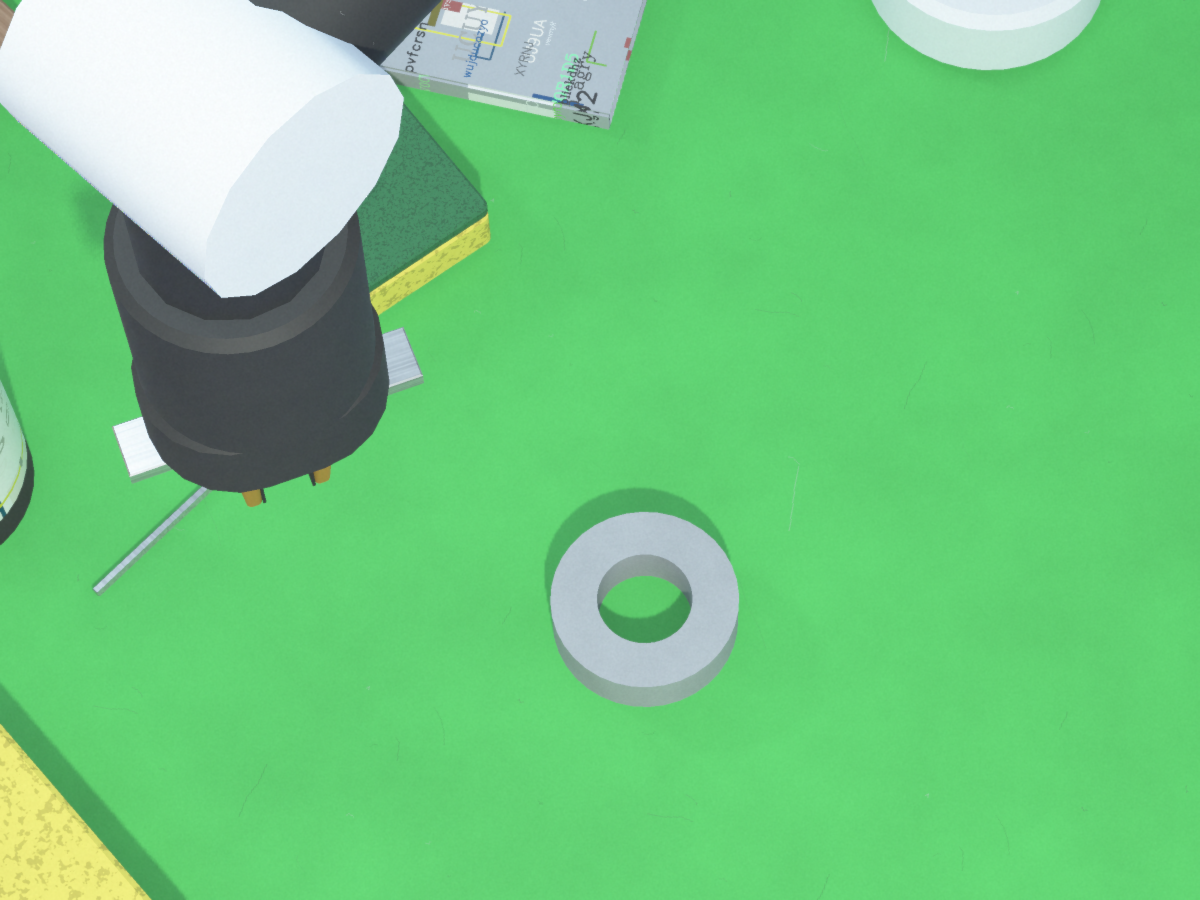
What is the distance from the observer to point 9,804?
3.479 feet

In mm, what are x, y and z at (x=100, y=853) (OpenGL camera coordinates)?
(-159, -128, -1053)

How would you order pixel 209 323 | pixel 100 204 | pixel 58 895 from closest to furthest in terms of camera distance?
pixel 209 323 < pixel 58 895 < pixel 100 204

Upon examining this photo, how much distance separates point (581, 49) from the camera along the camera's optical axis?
1.205 m

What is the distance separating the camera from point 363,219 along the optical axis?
1.159 meters

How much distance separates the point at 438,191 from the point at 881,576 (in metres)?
0.206

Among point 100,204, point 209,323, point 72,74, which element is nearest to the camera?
point 72,74

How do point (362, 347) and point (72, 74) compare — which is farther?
point (362, 347)

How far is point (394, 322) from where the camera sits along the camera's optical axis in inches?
46.13

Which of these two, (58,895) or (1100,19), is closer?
(58,895)

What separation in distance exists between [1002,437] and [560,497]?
0.508 feet

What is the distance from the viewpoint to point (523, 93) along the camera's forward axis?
119.8cm

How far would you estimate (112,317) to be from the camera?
1175mm

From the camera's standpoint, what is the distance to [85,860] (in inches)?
41.42

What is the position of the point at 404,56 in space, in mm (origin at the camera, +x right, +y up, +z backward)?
(-71, 143, -1206)

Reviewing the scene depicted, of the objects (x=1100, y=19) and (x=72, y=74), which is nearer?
(x=72, y=74)

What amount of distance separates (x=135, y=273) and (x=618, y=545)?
0.930ft

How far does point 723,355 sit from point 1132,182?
16.3 cm

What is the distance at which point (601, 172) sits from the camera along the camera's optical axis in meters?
1.195

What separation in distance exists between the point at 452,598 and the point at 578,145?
0.596 ft

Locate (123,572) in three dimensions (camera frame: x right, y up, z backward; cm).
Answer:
(-16.3, -4.2, -113.2)

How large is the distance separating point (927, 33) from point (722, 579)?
0.741 feet

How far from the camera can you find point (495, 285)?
1.177 m
